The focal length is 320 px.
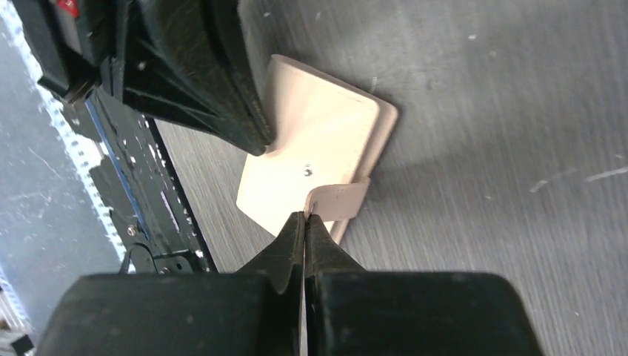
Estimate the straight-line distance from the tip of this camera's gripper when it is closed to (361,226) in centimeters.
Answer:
6.5

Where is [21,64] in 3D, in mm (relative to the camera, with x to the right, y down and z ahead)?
(-278, -113, 306)

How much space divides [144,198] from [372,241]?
0.212 meters

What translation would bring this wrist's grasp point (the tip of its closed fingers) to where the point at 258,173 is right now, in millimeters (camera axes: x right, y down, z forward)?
(-30, -24, 57)

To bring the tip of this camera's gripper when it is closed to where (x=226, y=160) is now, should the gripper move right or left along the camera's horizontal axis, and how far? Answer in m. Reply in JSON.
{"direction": "left", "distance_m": 0.059}

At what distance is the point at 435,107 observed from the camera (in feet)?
0.536

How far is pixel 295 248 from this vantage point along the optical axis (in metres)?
0.099

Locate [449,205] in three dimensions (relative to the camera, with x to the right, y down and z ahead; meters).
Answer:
(0.076, 0.013, 0.176)

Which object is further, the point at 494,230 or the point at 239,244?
the point at 239,244

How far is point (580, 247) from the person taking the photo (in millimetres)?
154

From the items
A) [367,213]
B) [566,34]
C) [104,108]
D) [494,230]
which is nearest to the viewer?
[566,34]

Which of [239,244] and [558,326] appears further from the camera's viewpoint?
[239,244]

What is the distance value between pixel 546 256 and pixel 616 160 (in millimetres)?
55

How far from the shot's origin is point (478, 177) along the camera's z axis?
16.5 cm

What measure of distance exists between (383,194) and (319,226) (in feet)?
0.259

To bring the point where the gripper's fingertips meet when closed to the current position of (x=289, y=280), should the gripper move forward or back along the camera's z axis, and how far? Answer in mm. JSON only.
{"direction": "back", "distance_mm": 76}

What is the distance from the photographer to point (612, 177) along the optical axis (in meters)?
0.141

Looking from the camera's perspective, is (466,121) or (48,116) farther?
(48,116)

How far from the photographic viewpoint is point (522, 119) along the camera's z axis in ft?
0.487

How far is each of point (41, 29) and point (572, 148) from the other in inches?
8.37

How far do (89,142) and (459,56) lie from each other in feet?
1.028

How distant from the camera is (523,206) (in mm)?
160

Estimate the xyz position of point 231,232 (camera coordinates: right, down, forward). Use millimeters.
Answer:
(-63, 40, 256)

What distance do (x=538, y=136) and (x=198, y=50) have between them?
0.504 ft

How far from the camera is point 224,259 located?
0.886 feet

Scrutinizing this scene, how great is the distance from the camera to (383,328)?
0.101 ft

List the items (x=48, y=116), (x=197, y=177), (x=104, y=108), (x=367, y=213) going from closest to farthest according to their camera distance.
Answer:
(x=367, y=213), (x=197, y=177), (x=104, y=108), (x=48, y=116)
